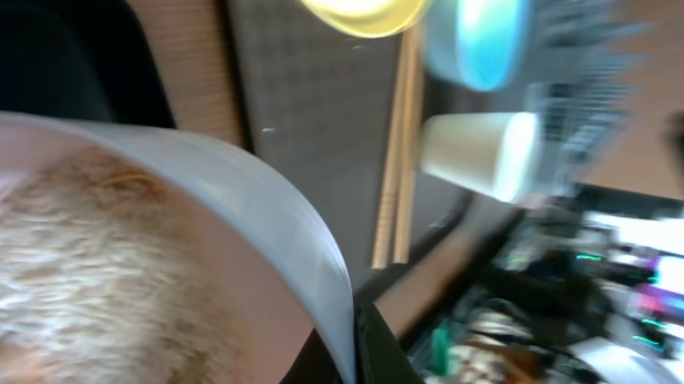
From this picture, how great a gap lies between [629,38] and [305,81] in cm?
80.9

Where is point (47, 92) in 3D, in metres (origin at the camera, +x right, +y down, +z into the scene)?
(-0.114, -0.038, 0.140)

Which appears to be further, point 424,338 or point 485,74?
point 424,338

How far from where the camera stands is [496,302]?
0.510 metres

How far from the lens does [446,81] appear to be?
0.356 meters

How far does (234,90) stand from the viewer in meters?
0.199

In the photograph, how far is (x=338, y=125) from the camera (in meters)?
0.260

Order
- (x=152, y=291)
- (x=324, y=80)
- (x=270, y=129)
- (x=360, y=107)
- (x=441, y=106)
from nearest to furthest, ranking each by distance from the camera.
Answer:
(x=152, y=291) < (x=270, y=129) < (x=324, y=80) < (x=360, y=107) < (x=441, y=106)

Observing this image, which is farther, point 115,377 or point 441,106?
point 441,106

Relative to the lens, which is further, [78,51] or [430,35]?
[430,35]

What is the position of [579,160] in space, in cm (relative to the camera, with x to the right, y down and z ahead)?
(34.6, -4.6, 51.9)

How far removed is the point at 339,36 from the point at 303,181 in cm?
10.0

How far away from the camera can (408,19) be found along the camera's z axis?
0.261 m

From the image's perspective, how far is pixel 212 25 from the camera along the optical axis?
18.1 centimetres

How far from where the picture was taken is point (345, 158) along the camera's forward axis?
0.275 meters

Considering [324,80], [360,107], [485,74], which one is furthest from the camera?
[485,74]

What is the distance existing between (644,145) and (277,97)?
88.7cm

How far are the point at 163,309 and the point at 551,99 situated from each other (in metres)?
0.404

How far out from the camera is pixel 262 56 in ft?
0.665

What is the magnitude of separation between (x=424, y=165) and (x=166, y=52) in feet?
0.801

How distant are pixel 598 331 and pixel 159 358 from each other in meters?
0.481

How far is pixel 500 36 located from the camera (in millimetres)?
339

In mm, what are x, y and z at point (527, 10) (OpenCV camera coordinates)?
(187, -183, 360)
